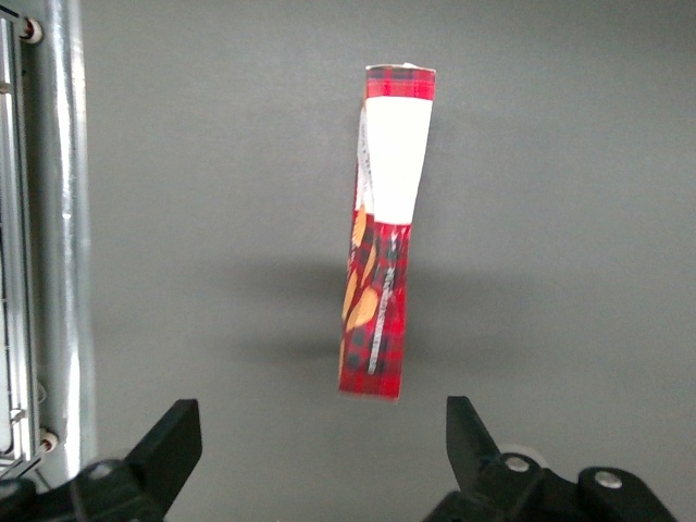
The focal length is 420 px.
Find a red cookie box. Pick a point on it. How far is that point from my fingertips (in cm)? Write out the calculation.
Where the fingertips would meet: pixel (319, 401), depth ≈ 16.3 cm
Red cookie box: pixel (381, 238), depth ≈ 27.0 cm
Ahead = object depth - fingertip depth = 27.0 - 16.3 = 10.7 cm
Right of the fingertips ≈ 3.1 cm
Down from the fingertips ≈ -7.0 cm
Straight-line distance = sqrt(ahead^2 + right^2 + down^2) = sqrt(10.7^2 + 3.1^2 + (-7.0)^2) = 13.2 cm
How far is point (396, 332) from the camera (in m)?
0.28
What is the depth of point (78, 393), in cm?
41.7
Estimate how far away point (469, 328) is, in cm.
38.7
